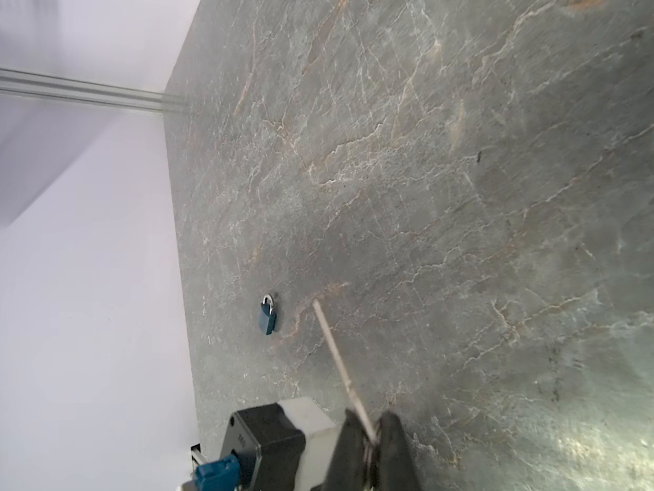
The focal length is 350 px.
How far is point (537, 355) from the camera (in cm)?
17.1
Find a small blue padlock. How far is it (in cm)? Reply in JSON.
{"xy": [269, 316], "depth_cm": 39.0}
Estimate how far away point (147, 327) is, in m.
0.741
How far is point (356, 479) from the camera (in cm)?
7.1
